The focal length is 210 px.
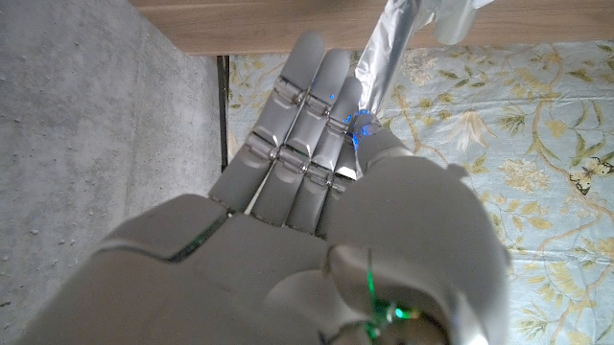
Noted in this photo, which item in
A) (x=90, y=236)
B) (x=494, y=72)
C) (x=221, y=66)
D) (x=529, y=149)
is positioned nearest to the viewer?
(x=90, y=236)

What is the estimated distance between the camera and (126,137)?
0.49 m

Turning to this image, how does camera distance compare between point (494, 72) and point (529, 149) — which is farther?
point (494, 72)

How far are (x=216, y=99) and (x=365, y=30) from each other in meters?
0.58

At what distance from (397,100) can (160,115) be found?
25.52 inches

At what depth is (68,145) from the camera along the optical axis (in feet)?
1.26

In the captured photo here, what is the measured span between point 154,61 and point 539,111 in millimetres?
962

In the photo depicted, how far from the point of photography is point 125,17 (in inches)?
18.98

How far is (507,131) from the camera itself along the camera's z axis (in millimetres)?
508

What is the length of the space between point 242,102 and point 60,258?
51.5 cm

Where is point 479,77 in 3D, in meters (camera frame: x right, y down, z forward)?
(0.433, -0.244, 0.549)

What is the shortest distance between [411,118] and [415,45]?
0.19m

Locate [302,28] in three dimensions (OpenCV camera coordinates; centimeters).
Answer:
(-2.1, -35.7, 54.4)

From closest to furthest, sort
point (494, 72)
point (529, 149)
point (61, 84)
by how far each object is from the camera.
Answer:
point (61, 84) < point (529, 149) < point (494, 72)

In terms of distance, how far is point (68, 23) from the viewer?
1.250ft

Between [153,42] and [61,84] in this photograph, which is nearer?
[61,84]

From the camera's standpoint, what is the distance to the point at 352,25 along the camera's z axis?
0.53 m

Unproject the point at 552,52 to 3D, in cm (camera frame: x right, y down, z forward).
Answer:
(61.1, -29.9, 54.1)

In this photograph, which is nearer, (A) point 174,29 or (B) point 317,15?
(B) point 317,15

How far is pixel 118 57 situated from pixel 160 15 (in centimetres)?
14.4

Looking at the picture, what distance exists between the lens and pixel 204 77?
758 mm

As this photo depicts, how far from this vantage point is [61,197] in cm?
37.5

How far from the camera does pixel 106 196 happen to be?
449 millimetres
